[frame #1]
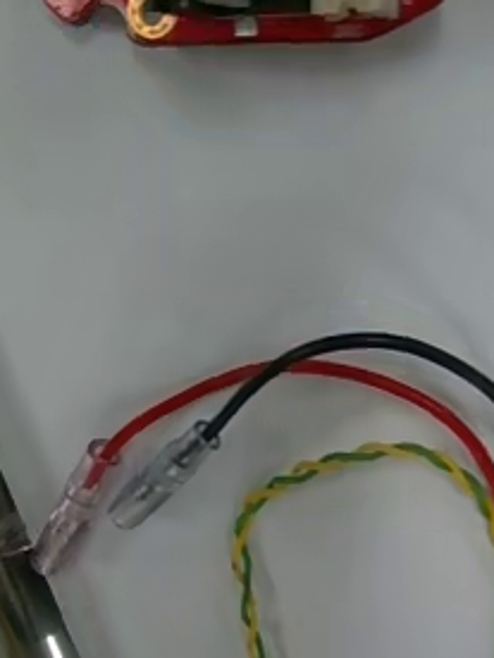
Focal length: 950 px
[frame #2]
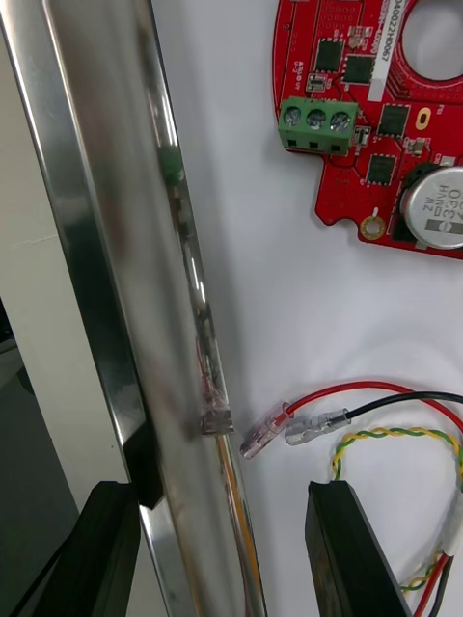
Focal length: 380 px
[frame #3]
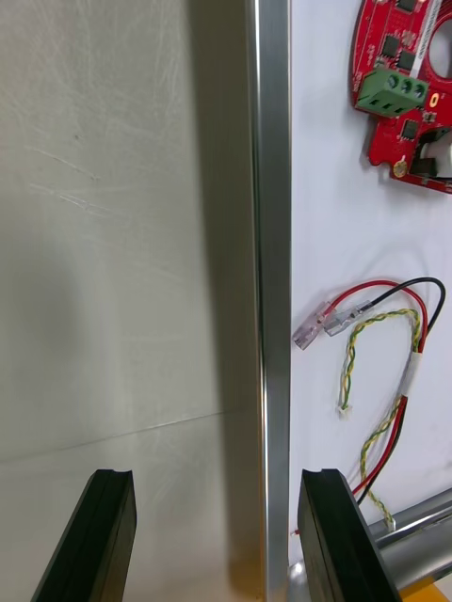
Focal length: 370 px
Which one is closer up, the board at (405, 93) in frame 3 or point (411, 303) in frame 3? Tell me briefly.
The board at (405, 93) in frame 3, by the look of it.
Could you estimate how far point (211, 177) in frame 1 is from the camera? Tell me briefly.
About 13.2 cm.
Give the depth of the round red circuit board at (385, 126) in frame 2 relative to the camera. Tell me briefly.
8.8 cm from the camera.
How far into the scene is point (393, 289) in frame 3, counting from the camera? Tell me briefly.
17.0 cm.
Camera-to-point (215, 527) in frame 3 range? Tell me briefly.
Its depth is about 18.3 cm.
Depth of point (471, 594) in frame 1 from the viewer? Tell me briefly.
Somewhere near 13.8 cm.
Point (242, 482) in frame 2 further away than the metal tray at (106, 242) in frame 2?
yes
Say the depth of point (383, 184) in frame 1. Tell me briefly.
About 12.8 cm from the camera.
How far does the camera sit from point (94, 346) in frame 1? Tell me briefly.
Depth: 14.1 cm.
